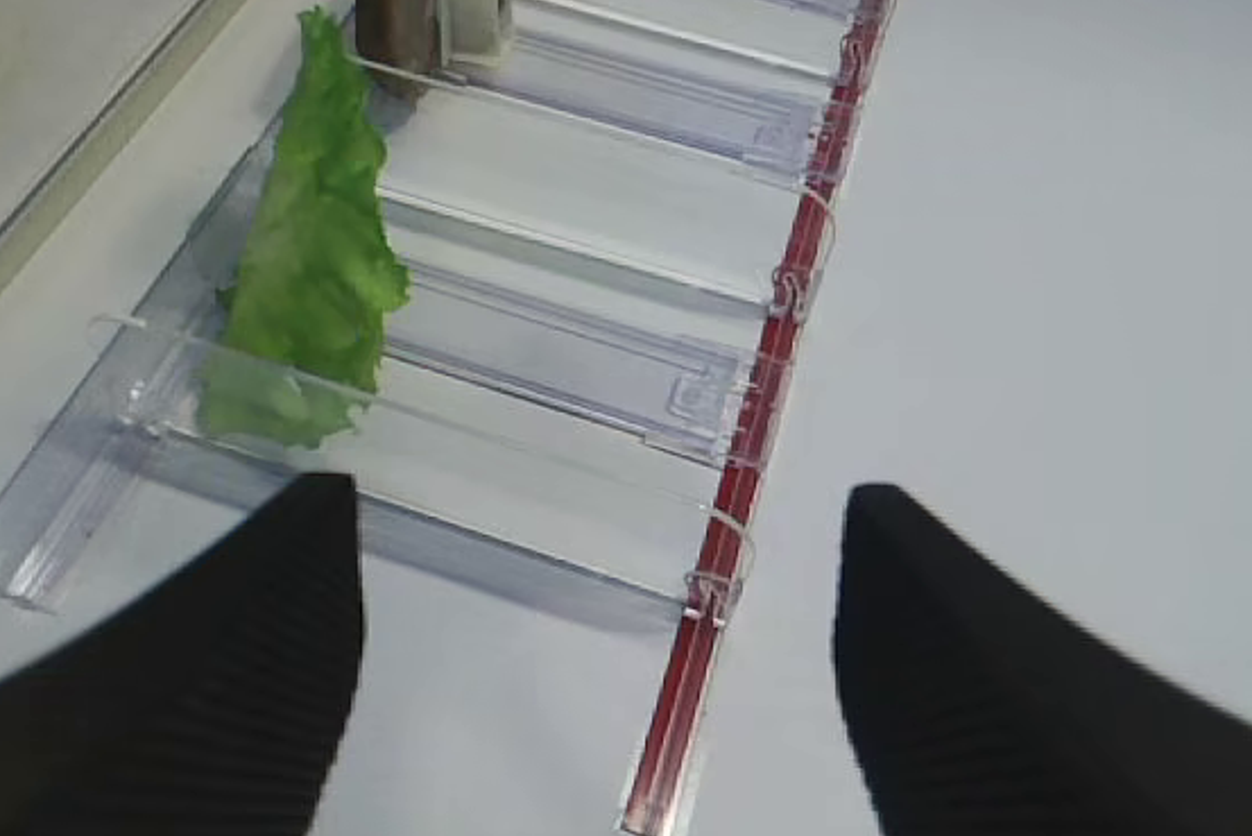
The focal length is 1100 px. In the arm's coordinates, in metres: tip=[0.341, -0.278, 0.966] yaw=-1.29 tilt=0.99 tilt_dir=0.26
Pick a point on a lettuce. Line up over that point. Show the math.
Lettuce: at (320, 273)
Spot straight below the gripper: (581, 832)
Gap right in the image ≈ -0.068 m
Gap up in the image ≈ 0.113 m
Image right, in the arm's axes = (cos(yaw), sin(yaw)) = (cos(-1.29), sin(-1.29)) = (0.277, -0.961)
Image up, in the arm's axes = (-sin(yaw), cos(yaw)) = (0.961, 0.277)
Move = gap right * image right + gap up * image up = -0.068 * (0.277, -0.961) + 0.113 * (0.961, 0.277) = (0.090, 0.097) m
Target = tip + move = (0.341, -0.278) + (0.090, 0.097) = (0.431, -0.181) m
Length of the move = sqrt(0.090^2 + 0.097^2) = 0.132 m
Already lined up (within 0.02 m)? 0.132 >= 0.02, so no
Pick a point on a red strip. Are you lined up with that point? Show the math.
Red strip: at (657, 794)
Spot straight below the gripper: (581, 832)
Gap right in the image ≈ 0.018 m
Gap up in the image ≈ 0.008 m
Image right, in the arm's axes = (cos(yaw), sin(yaw)) = (cos(-1.29), sin(-1.29)) = (0.277, -0.961)
Image up, in the arm's axes = (-sin(yaw), cos(yaw)) = (0.961, 0.277)
Move = gap right * image right + gap up * image up = 0.018 * (0.277, -0.961) + 0.008 * (0.961, 0.277) = (0.013, -0.015) m
Target = tip + move = (0.341, -0.278) + (0.013, -0.015) = (0.354, -0.293) m
Length of the move = sqrt(0.013^2 + (-0.015)^2) = 0.01985 m
Lined up (within 0.02 m)? 0.01985 < 0.02, so yes
